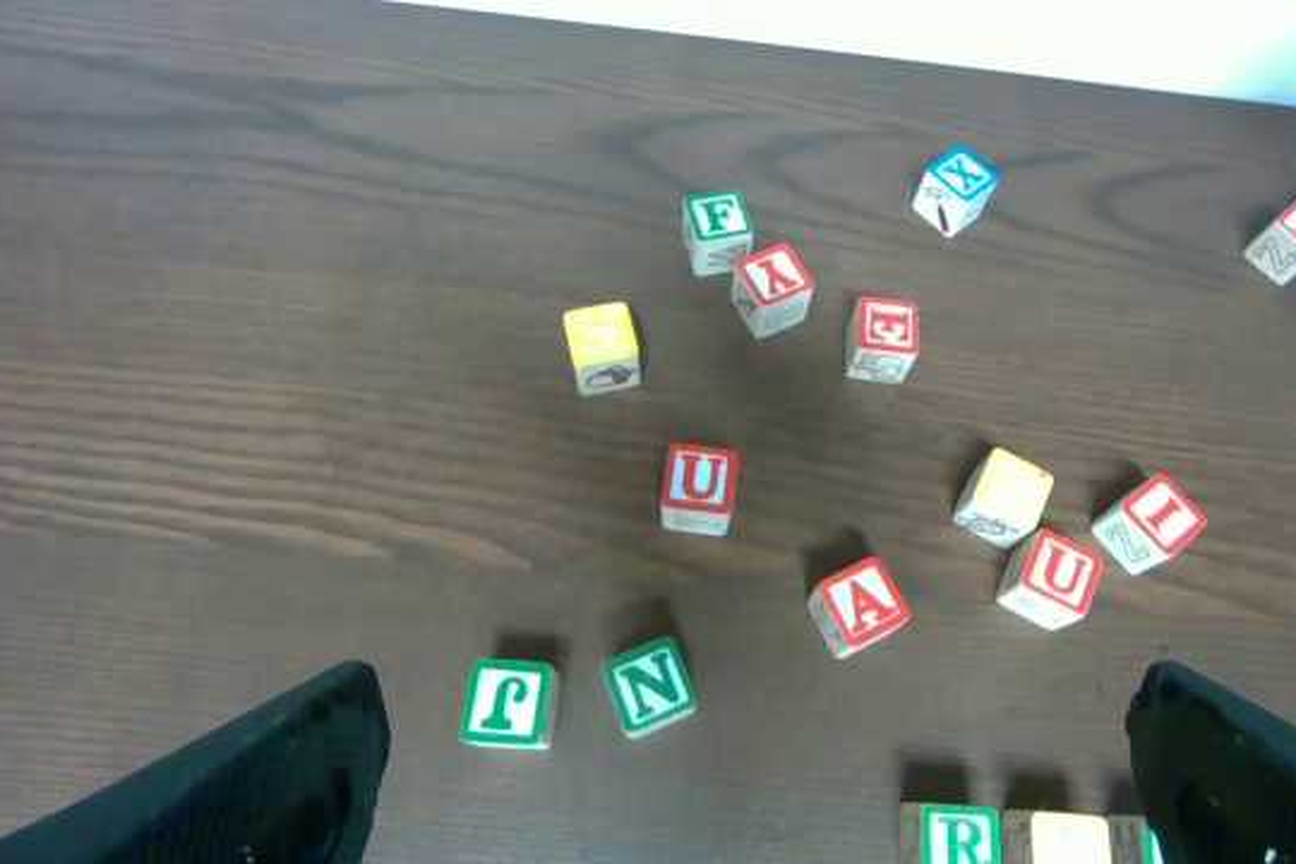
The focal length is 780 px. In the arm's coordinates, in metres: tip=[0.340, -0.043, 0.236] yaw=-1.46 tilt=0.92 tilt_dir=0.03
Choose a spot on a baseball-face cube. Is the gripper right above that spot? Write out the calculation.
Baseball-face cube: pixel (776, 286)
Spot straight below the gripper: (679, 785)
Offset right in the picture ≈ 0.035 m
Offset up in the picture ≈ 0.221 m
Picture right, in the arm's axes = (cos(yaw), sin(yaw)) = (cos(-1.46), sin(-1.46)) = (0.111, -0.994)
Picture up, in the arm's axes = (-sin(yaw), cos(yaw)) = (0.994, 0.111)
Move = offset right × picture right + offset up × picture up = 0.035 × (0.111, -0.994) + 0.221 × (0.994, 0.111) = (0.224, -0.010) m
Target = tip + move = (0.340, -0.043) + (0.224, -0.010) = (0.564, -0.053) m
Length of the move = √(0.224² + (-0.010)²) = 0.224 m
Lined up (within 0.02 m)? 0.224 ≥ 0.02, so no
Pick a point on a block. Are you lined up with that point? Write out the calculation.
Block: pixel (855, 601)
Spot straight below the gripper: (679, 785)
Offset right in the picture ≈ 0.067 m
Offset up in the picture ≈ 0.069 m
Picture right, in the arm's axes = (cos(yaw), sin(yaw)) = (cos(-1.46), sin(-1.46)) = (0.111, -0.994)
Picture up, in the arm's axes = (-sin(yaw), cos(yaw)) = (0.994, 0.111)
Move = offset right × picture right + offset up × picture up = 0.067 × (0.111, -0.994) + 0.069 × (0.994, 0.111) = (0.076, -0.059) m
Target = tip + move = (0.340, -0.043) + (0.076, -0.059) = (0.416, -0.102) m
Length of the move = √(0.076² + (-0.059)²) = 0.096 m
Lined up (within 0.02 m)? 0.096 ≥ 0.02, so no
